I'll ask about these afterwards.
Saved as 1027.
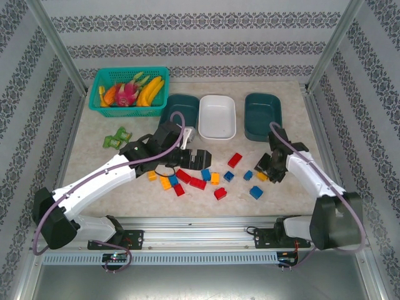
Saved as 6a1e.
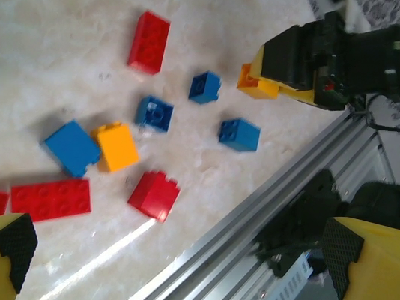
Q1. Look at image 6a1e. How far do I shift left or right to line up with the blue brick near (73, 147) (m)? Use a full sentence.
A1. The TCP must translate sideways to align with the blue brick near (73, 147), by 0.090 m to the left.

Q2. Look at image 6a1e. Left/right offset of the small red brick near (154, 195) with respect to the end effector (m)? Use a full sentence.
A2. For the fingers to line up with the small red brick near (154, 195), the hand should shift 0.024 m to the left.

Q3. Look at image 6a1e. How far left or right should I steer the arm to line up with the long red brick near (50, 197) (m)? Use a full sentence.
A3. Relative to the jaws, the side-to-side position of the long red brick near (50, 197) is 0.108 m to the left.

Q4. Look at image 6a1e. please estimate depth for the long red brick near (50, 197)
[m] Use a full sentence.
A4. The estimated depth of the long red brick near (50, 197) from the camera is 0.248 m.

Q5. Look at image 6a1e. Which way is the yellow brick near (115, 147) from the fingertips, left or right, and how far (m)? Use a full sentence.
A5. To be in line with the yellow brick near (115, 147), the fingertips should slide 0.058 m to the left.

